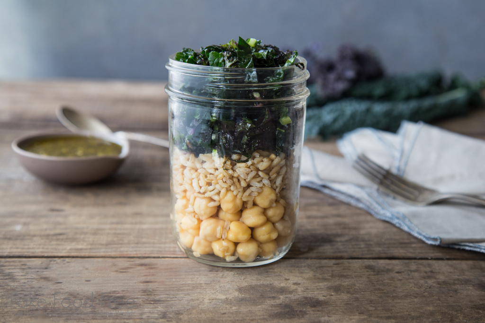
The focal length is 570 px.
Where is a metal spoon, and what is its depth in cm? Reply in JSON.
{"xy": [99, 127], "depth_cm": 58.5}
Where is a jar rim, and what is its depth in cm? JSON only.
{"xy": [237, 82], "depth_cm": 34.7}
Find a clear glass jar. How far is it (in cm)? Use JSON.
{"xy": [235, 160], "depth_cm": 35.7}
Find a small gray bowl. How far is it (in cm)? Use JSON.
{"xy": [69, 163], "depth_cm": 46.7}
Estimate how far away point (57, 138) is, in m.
0.530
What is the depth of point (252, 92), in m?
0.351
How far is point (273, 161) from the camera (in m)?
0.361
